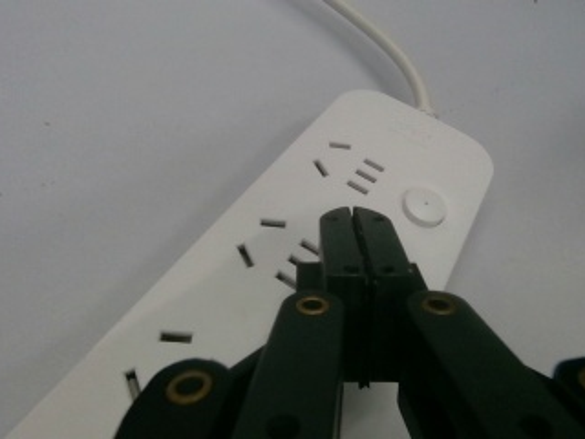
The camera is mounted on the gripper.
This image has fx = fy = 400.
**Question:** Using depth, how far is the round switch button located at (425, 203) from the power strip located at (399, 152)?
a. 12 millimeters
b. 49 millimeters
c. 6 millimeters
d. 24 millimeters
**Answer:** d. 24 millimeters

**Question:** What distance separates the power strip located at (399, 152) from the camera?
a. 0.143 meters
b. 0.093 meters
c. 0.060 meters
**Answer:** a. 0.143 meters

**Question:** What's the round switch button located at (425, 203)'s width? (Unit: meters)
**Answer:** 0.014 meters.

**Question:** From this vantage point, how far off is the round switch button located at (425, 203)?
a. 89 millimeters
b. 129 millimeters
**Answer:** b. 129 millimeters

